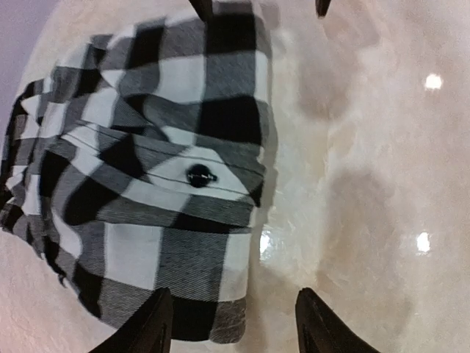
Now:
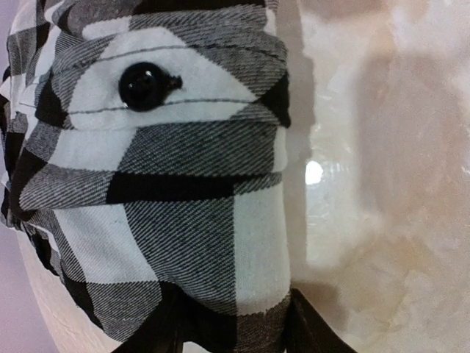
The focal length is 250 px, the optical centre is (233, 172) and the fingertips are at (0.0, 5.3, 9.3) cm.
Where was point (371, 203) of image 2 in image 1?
[298, 251]
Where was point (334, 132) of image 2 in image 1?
[282, 211]
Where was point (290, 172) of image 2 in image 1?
[256, 229]
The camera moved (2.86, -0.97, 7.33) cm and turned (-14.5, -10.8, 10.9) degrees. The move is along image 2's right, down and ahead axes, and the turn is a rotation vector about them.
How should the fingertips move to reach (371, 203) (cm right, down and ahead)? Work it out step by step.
Same point in image 1: (298, 251)
Lens distortion: too large to triangulate
Depth by eye ≈ 7.8 cm
Right of the camera ≈ 4.9 cm
Down from the camera ≈ 1.1 cm
From the fingertips = (right, down, depth) − fingertips = (4.9, 1.1, 7.8) − (0.0, 5.3, 9.3) = (4.9, -4.2, -1.5) cm
Between the fingers? no
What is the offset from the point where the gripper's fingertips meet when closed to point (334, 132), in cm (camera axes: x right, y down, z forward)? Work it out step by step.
Same point in image 1: (282, 211)
Lens distortion: small
With the camera's turn undone = (282, 211) rotated by (14.5, 10.8, -10.9) degrees = (334, 133)
Disparity in y = 133 − 132 = 1 px, too small to triangulate
Depth by eye ≈ 8.3 cm
Right of the camera ≈ 3.6 cm
Down from the camera ≈ -1.4 cm
From the fingertips = (right, down, depth) − fingertips = (3.6, -1.4, 8.3) − (0.0, 5.3, 9.3) = (3.6, -6.7, -1.0) cm
Between the fingers? no
